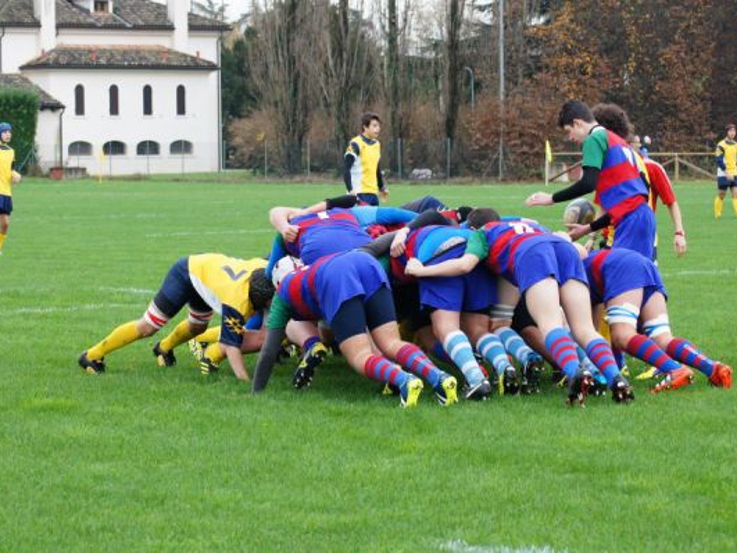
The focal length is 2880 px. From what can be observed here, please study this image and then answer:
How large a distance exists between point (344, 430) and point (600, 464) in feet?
6.88

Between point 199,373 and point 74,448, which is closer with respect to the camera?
point 74,448

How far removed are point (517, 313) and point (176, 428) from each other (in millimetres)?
4011

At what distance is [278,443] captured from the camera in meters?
14.4

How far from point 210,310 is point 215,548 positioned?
28.1 ft

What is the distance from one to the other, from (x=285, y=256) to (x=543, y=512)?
6949 mm

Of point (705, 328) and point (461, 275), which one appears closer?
point (461, 275)

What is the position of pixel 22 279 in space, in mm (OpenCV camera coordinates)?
(-3903, 39, 32460)

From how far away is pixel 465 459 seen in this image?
1367cm

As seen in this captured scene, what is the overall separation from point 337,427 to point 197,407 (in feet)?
4.77

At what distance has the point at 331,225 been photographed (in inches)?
726

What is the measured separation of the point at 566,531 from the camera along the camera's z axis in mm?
11166

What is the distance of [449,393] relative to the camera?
16.3 metres

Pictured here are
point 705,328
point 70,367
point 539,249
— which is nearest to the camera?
point 539,249

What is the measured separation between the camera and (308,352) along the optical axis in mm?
17437

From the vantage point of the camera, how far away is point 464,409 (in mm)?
16142

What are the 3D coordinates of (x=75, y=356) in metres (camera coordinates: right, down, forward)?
(-2.11, 0.57, 20.70)

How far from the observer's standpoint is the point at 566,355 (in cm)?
1621

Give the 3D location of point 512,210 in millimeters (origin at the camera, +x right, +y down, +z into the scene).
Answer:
(3100, -1416, 61757)

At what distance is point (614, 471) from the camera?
43.2ft

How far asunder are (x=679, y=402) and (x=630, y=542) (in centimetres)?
574

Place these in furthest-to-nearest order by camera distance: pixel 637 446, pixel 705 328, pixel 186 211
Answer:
pixel 186 211
pixel 705 328
pixel 637 446
